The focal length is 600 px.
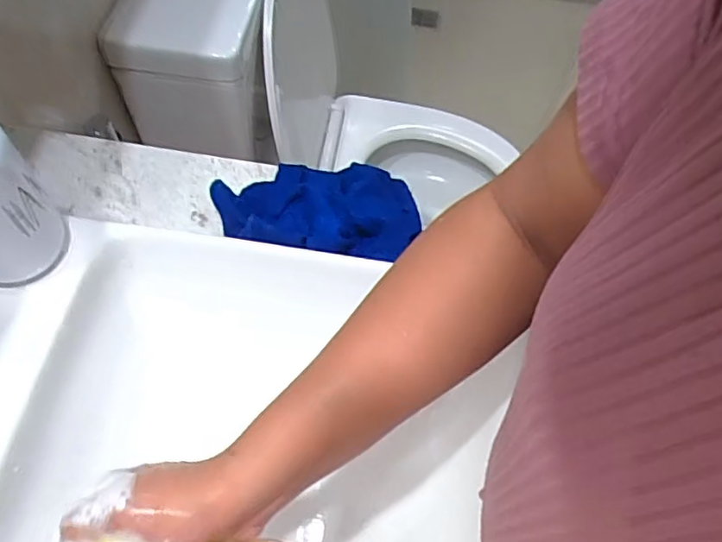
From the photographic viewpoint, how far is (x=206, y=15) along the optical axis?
0.849 metres

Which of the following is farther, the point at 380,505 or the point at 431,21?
the point at 431,21

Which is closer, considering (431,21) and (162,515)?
(162,515)

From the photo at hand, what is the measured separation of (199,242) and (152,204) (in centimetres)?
8.8

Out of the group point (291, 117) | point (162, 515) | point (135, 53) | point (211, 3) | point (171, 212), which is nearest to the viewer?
point (162, 515)

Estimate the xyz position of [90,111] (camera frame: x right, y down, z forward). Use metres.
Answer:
(-0.313, -0.184, 0.696)

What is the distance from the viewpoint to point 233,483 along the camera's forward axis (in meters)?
0.331

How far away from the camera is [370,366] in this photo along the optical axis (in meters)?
0.343

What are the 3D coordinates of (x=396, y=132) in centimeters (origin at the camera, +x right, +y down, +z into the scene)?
(7.4, -28.5, 124.1)

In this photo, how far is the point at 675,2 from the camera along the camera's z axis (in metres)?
0.207

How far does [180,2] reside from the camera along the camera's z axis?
825 mm

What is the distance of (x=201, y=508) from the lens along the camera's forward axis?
325mm

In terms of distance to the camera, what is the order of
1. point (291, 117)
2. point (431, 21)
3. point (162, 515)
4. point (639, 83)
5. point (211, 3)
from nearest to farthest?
point (639, 83) < point (162, 515) < point (211, 3) < point (291, 117) < point (431, 21)

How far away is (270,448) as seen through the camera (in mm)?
338

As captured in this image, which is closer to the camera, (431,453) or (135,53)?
(431,453)

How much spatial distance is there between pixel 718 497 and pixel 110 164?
0.542 meters

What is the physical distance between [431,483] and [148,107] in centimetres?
62.6

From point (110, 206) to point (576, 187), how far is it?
0.413 meters

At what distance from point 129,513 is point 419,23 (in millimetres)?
2103

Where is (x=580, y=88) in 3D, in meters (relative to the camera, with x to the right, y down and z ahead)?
(0.098, -0.082, 0.270)

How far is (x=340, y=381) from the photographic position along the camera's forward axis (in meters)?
0.343

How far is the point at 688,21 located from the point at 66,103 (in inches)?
25.90

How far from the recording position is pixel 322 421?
34.2cm
